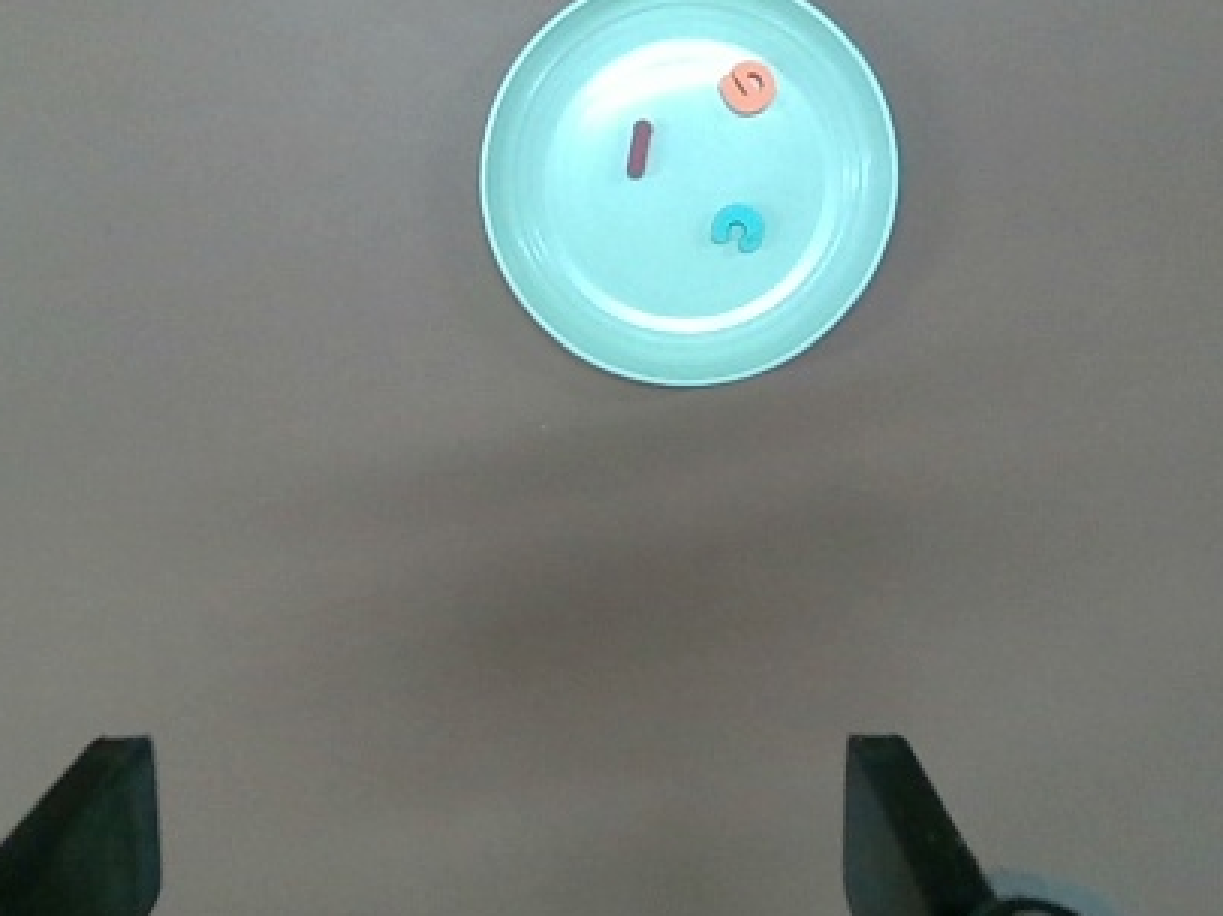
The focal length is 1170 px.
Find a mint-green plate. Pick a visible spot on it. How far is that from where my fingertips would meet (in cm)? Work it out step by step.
Where the fingertips would meet: pixel (505, 762), depth ≈ 16.4 cm
Mint-green plate: pixel (685, 275), depth ≈ 57.7 cm
Forward = object depth − fingertip depth = 57.7 − 16.4 = 41.3 cm
Right of the fingertips ≈ 6.3 cm
Down from the fingertips ≈ -8.4 cm
Distance = √(forward² + right² + down²) = √(41.3² + 6.3² + (-8.4)²) = 42.6 cm
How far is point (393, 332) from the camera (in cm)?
59.1
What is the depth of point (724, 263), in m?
0.575
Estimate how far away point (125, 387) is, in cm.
59.8
